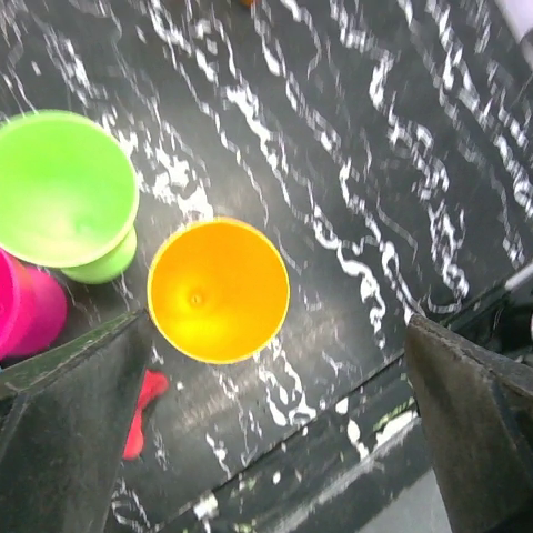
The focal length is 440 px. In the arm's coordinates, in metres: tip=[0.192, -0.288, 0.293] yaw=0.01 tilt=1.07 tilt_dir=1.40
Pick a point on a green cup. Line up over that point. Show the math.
Green cup: pixel (52, 189)
Going straight down, the gripper lands at: (203, 334)
Error right in the picture ≈ -0.102 m
Error up in the picture ≈ 0.091 m
Picture right, in the arm's axes = (cos(yaw), sin(yaw)) = (cos(0.01), sin(0.01)) = (1.000, 0.010)
Picture up, in the arm's axes = (-sin(yaw), cos(yaw)) = (-0.010, 1.000)
Move = error right × picture right + error up × picture up = -0.102 × (1.000, 0.010) + 0.091 × (-0.010, 1.000) = (-0.103, 0.090) m
Goal = tip + move = (0.192, -0.288) + (-0.103, 0.090) = (0.089, -0.198) m
Length of the move = √((-0.103)² + 0.090²) = 0.137 m
Lined up already (within 0.02 m)? 0.137 ≥ 0.02, so no
